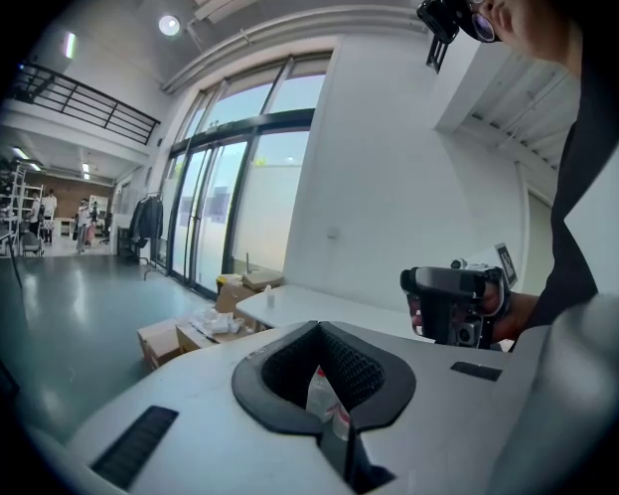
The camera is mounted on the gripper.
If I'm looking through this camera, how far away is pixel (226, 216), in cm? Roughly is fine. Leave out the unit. 185
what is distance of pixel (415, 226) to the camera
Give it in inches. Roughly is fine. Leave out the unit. 39
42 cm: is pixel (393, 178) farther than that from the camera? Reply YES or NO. YES
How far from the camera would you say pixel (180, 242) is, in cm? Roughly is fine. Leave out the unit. 216
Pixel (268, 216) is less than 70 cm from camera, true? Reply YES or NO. NO
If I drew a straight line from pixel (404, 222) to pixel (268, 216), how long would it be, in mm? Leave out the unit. 1393
